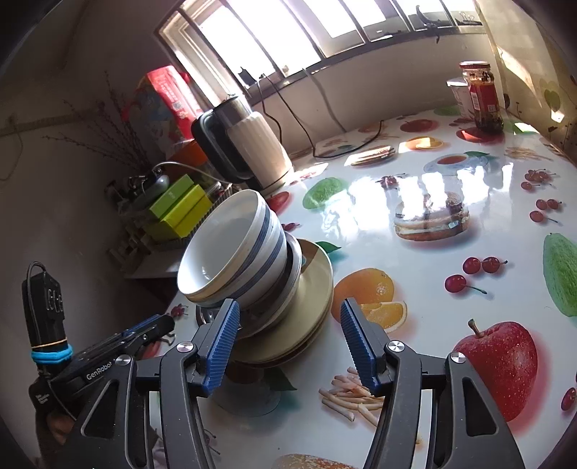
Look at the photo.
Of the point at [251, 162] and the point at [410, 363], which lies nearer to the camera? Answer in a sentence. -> The nearer to the camera, of the point at [251, 162] and the point at [410, 363], is the point at [410, 363].
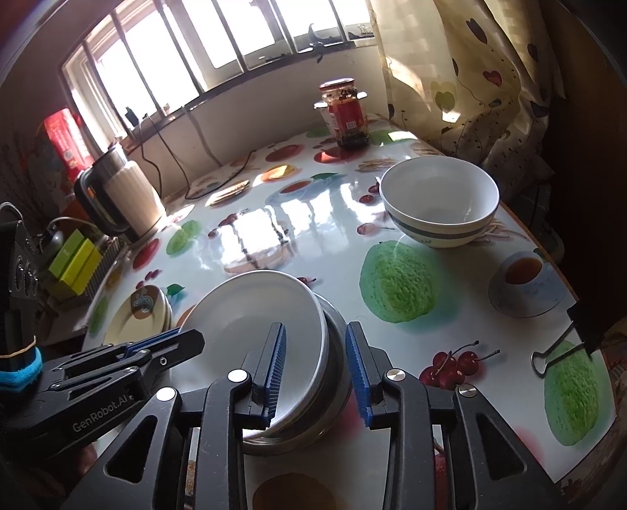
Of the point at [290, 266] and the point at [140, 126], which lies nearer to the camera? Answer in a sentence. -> The nearer to the camera, of the point at [290, 266] and the point at [140, 126], is the point at [290, 266].
